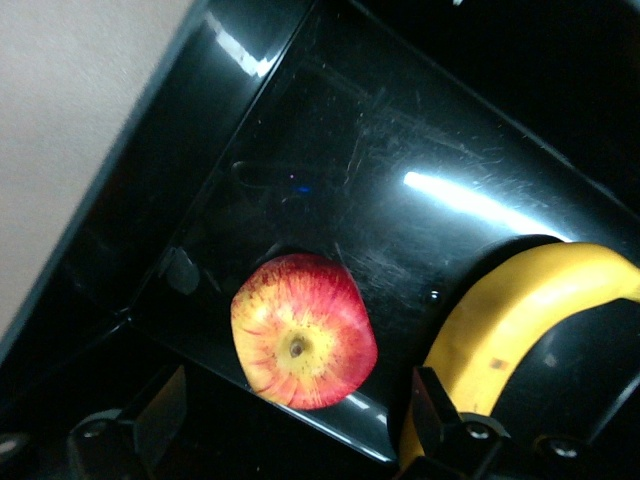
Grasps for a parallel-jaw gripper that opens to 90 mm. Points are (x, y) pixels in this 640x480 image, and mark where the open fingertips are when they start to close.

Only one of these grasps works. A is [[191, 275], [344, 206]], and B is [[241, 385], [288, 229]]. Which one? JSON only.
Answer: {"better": "B", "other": "slips"}

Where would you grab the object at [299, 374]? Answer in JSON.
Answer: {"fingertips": [[216, 321], [388, 316]]}

